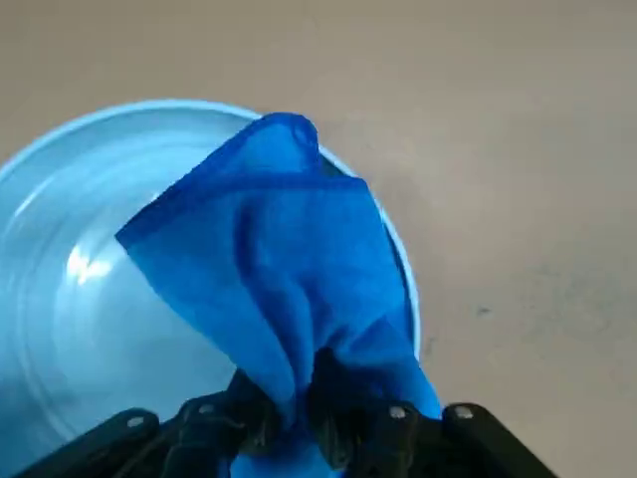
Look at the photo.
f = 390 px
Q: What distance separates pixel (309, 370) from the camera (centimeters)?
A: 12.7 cm
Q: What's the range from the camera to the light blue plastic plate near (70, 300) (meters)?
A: 0.174 m
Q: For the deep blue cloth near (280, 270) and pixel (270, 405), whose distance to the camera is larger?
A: the deep blue cloth near (280, 270)
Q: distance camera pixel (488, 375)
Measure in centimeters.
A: 20.5 cm
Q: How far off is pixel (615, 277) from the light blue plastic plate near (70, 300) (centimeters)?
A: 27.5 cm
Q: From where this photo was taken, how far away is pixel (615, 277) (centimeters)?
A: 20.6 cm
